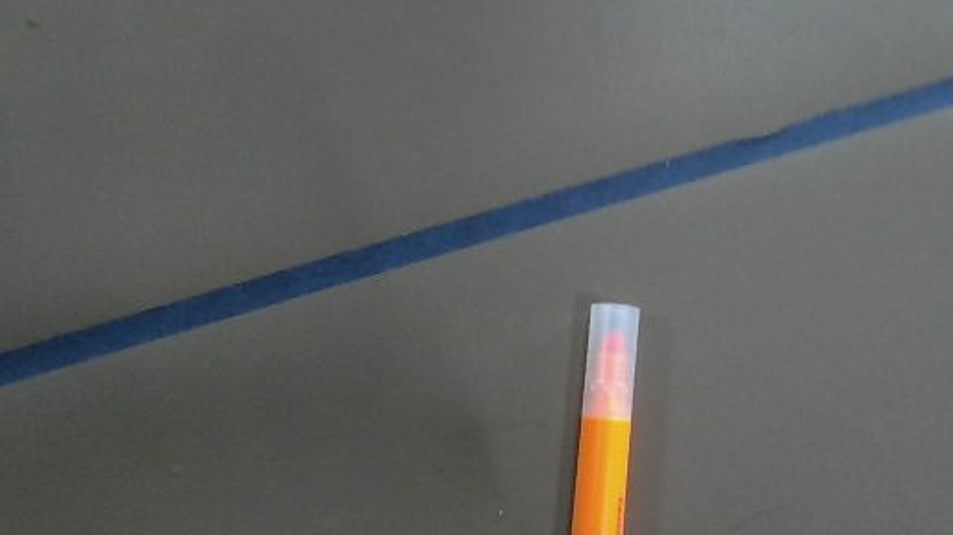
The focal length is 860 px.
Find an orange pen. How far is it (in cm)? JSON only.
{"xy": [602, 522], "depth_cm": 26.0}
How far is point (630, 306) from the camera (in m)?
0.28
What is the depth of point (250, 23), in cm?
29.2
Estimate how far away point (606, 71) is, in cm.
29.7
